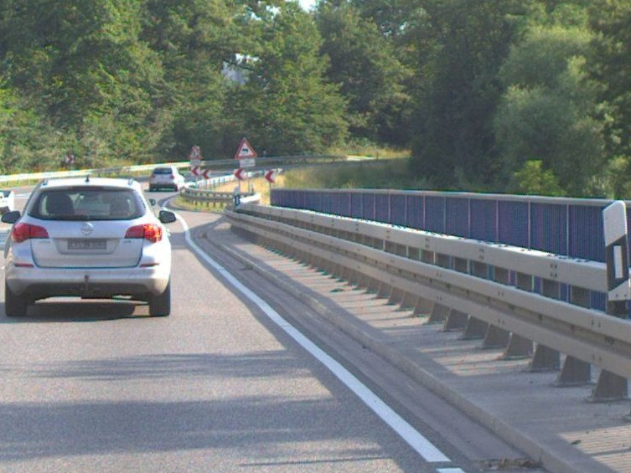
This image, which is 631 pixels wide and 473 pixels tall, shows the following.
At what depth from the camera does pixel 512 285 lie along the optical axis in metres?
21.7

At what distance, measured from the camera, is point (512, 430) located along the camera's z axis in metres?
16.2

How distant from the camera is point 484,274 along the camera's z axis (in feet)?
76.6

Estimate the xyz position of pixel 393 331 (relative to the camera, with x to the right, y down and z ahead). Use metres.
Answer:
(0.67, 0.81, 24.93)

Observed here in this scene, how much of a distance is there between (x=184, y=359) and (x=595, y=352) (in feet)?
12.3

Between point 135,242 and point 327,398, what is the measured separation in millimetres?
11124

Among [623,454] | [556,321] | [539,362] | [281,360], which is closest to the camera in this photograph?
[623,454]

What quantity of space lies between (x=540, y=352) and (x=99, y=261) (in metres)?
8.83

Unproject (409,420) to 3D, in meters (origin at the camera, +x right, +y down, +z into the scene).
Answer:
(0.55, 1.07, 16.87)

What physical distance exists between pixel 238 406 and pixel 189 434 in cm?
175

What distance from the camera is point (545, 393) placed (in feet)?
58.4

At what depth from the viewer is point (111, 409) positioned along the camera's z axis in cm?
1752

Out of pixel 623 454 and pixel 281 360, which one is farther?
pixel 281 360

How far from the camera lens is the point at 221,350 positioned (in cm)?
2242

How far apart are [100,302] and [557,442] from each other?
46.5 feet

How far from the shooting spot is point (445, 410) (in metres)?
17.6

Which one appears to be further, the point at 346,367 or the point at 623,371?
the point at 346,367

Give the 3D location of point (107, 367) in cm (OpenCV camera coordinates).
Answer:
(-149, 93, 2049)

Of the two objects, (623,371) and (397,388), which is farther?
(397,388)

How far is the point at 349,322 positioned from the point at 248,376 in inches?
247

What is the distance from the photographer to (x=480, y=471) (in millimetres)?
14344

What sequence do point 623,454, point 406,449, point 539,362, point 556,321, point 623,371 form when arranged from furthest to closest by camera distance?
point 539,362 > point 556,321 > point 623,371 > point 406,449 > point 623,454

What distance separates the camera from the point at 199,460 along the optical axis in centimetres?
1468
